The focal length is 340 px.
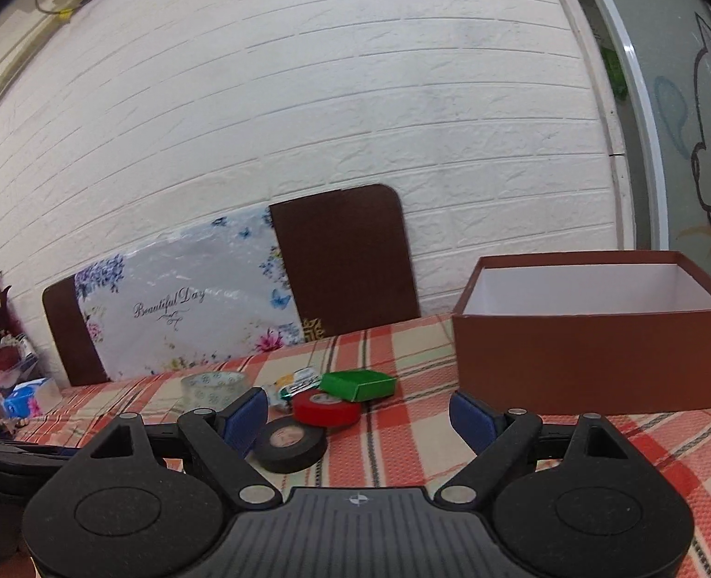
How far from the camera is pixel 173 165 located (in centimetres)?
51.7

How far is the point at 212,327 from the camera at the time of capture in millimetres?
552

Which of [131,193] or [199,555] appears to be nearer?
[199,555]

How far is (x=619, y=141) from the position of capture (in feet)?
1.576

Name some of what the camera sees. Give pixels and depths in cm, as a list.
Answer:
- brown box [588, 346]: 20.7 cm
- black roll [292, 443]: 27.8 cm
- red roll [326, 408]: 29.9 cm
- green box [357, 384]: 32.1 cm

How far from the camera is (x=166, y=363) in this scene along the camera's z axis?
56.8cm

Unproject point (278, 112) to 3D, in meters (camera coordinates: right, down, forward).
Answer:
(-0.126, -0.291, 0.502)

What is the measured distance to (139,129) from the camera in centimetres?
50.1

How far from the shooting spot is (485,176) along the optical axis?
523mm

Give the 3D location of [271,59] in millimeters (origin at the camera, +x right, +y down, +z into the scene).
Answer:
(-145, -395, 480)

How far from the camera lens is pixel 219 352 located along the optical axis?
0.561 meters

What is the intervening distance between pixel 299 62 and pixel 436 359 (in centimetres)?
51.2

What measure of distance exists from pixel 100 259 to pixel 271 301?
1.261 feet

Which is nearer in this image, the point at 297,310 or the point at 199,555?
the point at 199,555

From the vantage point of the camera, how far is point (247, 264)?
0.533 m

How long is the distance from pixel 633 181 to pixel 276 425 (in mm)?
759

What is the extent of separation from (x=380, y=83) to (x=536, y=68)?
0.994ft
